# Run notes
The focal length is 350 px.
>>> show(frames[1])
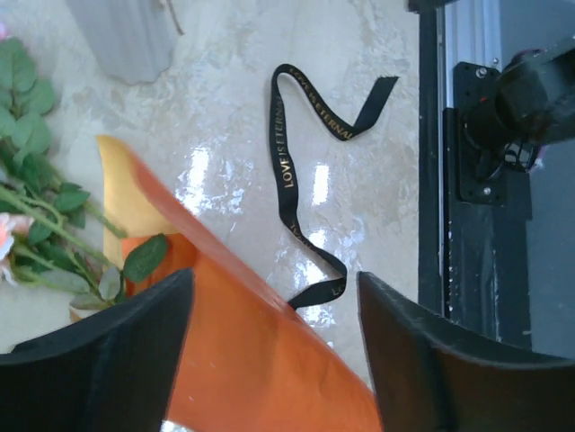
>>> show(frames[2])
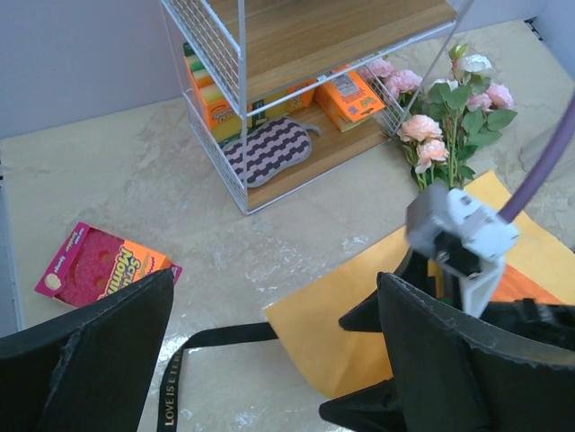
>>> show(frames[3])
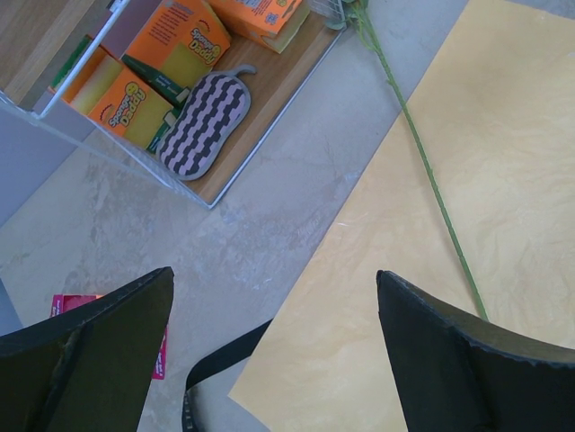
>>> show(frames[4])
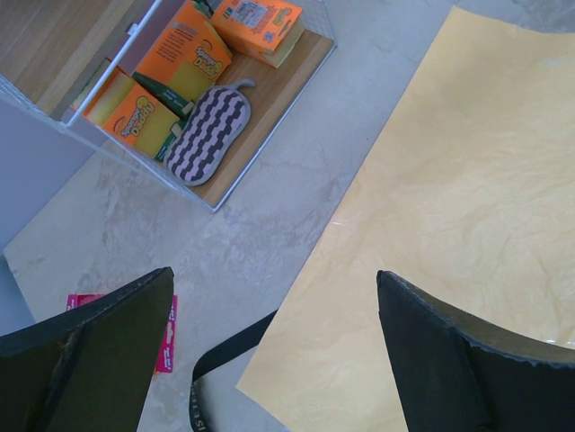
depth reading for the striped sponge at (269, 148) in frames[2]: 569 mm.
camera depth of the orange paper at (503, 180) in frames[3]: 365 mm.
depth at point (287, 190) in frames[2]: 573 mm.
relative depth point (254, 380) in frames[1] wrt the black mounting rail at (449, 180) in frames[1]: -141 mm.
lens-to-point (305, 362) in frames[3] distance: 380 mm.
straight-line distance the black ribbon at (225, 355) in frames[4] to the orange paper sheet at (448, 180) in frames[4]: 345 mm.
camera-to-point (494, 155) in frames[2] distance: 658 mm.
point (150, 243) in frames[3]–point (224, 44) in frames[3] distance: 291 mm.
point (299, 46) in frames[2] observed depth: 367 mm.
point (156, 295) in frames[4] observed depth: 129 mm.
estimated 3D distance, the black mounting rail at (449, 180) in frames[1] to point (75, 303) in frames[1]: 439 mm.
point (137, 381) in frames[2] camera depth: 112 mm.
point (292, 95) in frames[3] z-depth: 459 mm.
